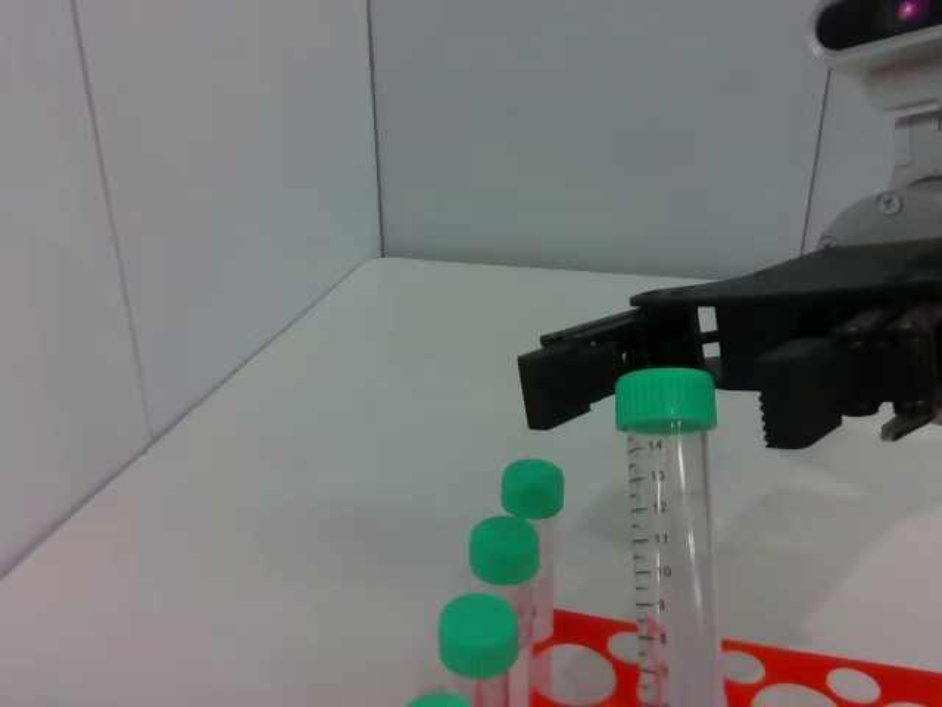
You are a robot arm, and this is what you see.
Would you mind estimating how wide the green cap at (476,622) is, in mm? Digits only.
Answer: 20
